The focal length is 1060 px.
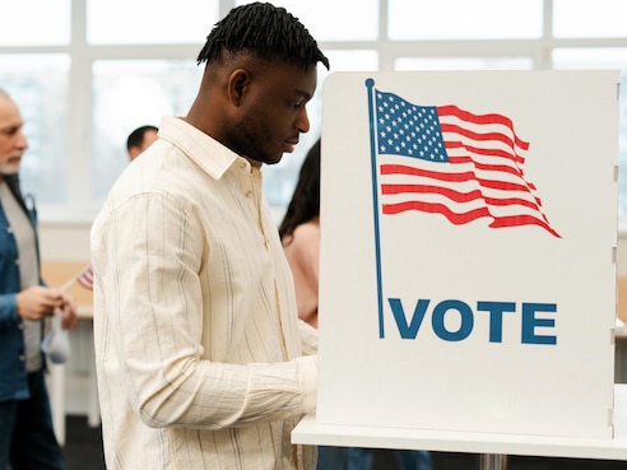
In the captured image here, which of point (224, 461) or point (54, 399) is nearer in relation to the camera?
point (224, 461)

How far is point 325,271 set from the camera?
1400 millimetres

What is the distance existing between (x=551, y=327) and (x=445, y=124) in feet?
0.97

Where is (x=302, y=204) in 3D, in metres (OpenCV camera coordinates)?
(-0.03, -0.10, 3.32)

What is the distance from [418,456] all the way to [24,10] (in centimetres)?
420

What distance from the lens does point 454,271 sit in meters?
1.39

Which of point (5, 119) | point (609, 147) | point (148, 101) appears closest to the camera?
point (609, 147)

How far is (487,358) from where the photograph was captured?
4.54 ft

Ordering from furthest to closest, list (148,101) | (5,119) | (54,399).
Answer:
(148,101), (54,399), (5,119)

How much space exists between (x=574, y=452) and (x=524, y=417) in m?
0.08

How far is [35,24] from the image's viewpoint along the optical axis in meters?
6.59

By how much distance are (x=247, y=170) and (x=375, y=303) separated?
13.3 inches

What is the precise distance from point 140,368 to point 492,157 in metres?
0.54

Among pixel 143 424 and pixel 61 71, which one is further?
pixel 61 71

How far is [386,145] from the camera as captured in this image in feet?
4.60

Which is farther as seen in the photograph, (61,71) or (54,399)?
(61,71)

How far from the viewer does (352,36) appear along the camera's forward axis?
20.6ft

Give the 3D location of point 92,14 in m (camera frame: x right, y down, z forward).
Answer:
(-1.36, -1.36, 6.52)

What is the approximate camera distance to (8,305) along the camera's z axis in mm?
2860

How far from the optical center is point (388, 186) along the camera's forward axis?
4.58ft

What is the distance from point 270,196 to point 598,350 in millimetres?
5167

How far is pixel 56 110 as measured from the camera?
6.66 meters

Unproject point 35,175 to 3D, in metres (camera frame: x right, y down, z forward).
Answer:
(-1.77, -0.38, 6.71)
